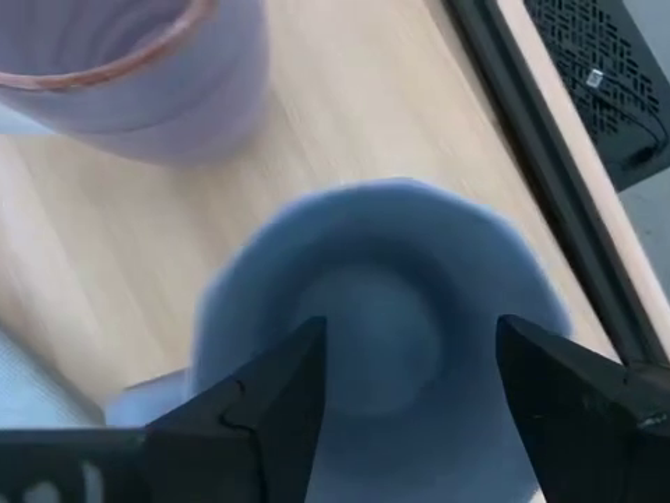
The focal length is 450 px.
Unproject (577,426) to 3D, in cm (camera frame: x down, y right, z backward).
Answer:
(2.8, 3.9, -7.0)

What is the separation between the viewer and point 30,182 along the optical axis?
259 mm

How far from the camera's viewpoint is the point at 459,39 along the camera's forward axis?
250 mm

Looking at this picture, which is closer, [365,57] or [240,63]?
[240,63]

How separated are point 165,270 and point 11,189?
0.389 feet

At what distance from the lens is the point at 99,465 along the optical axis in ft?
0.123

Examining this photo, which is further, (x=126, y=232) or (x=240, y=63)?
(x=126, y=232)

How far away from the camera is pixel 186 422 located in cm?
6.1

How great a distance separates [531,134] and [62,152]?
0.230 meters

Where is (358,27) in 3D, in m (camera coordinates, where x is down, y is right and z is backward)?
(-0.111, 0.012, -0.223)

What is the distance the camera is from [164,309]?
20.7cm

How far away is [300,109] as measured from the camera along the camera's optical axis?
0.218 m

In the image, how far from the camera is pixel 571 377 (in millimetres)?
71

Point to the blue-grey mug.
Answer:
(383, 322)

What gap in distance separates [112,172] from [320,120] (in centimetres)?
9.8

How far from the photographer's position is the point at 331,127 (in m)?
0.217

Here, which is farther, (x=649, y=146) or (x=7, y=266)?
(x=649, y=146)

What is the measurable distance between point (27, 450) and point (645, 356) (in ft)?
0.897
